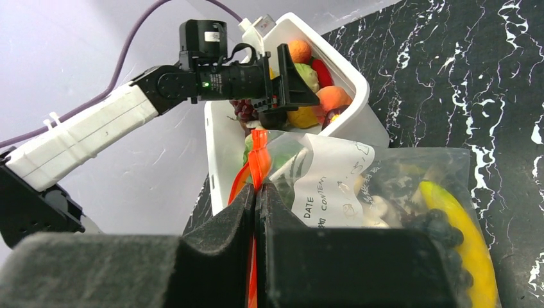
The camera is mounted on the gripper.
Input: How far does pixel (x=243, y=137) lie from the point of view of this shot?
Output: approx. 70.5 centimeters
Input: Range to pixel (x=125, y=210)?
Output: approx. 76.0 centimeters
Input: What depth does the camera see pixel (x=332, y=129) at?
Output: approx. 36.3 centimeters
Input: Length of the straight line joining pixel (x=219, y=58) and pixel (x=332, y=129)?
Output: approx. 21.0 centimeters
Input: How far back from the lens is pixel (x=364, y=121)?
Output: approx. 39.3 centimeters
